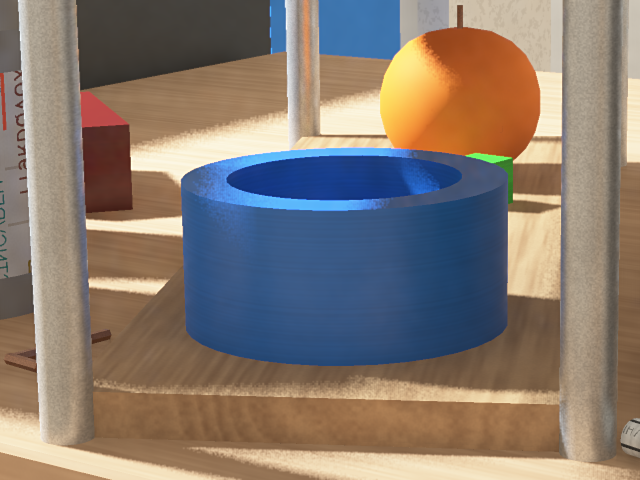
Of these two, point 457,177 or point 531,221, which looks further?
point 531,221

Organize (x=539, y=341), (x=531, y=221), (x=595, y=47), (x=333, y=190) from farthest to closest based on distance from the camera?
1. (x=531, y=221)
2. (x=333, y=190)
3. (x=539, y=341)
4. (x=595, y=47)

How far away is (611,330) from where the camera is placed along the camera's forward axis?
0.562 meters

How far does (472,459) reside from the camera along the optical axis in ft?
1.877

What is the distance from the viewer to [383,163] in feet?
2.268

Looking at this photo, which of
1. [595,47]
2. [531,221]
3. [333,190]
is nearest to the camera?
[595,47]

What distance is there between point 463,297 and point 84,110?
365 mm

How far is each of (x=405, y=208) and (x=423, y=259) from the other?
0.017 m

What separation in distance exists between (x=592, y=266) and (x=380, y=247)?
0.253 feet

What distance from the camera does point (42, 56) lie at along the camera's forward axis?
1.857ft

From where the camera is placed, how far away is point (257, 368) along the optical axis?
0.615 m

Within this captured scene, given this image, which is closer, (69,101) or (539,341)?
(69,101)

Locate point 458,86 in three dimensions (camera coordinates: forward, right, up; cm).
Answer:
(86.5, 5.9, 6.5)

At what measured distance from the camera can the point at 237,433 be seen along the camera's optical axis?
1.938 ft

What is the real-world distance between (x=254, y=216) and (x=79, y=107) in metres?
0.068

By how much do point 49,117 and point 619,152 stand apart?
0.518 ft

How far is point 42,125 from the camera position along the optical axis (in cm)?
57.1

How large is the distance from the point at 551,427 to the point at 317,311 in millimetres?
82

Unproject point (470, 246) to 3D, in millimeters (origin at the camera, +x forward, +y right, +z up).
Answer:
(624, 46, -2)

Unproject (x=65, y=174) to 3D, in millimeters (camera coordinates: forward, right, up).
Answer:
(574, -72, 18)

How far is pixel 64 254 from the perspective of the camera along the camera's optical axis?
22.79 inches

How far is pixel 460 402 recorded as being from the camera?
1.897 feet

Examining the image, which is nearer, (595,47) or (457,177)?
(595,47)
